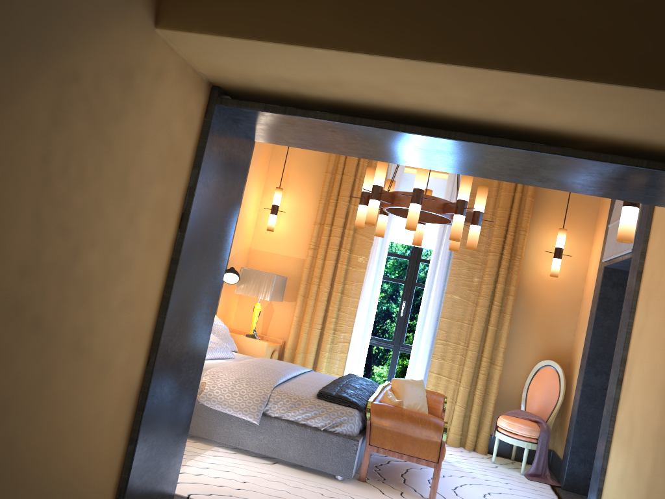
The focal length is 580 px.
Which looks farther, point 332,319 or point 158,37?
point 332,319

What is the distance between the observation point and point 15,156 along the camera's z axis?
1679 mm

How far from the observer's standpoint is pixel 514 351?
642 cm

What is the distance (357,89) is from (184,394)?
1.80 m

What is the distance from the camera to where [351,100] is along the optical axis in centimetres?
256

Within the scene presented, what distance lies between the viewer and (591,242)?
6378mm

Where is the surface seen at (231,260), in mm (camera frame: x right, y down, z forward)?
(-1165, -16, 6641)

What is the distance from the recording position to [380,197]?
4608mm

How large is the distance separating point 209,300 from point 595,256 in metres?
4.63

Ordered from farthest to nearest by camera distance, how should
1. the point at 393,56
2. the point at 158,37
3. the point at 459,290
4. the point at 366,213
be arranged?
the point at 459,290 > the point at 366,213 > the point at 158,37 > the point at 393,56

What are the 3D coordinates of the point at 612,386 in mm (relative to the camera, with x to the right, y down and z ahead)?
(2216, 986, 4554)

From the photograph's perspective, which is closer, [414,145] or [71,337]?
[71,337]

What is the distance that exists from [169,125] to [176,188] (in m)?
0.30

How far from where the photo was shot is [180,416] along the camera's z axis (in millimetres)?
3066

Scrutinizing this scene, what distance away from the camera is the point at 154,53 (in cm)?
226

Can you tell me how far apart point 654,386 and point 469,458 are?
249 cm

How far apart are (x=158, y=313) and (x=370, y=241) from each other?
4.23 meters

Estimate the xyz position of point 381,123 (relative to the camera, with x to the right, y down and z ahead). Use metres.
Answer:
(0.22, -0.62, 2.58)

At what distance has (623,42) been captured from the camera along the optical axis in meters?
1.89

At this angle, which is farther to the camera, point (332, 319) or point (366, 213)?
point (332, 319)

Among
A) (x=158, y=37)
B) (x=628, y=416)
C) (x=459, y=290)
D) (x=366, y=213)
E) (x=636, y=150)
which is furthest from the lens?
(x=459, y=290)

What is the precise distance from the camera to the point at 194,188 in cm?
273

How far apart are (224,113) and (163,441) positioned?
5.52ft
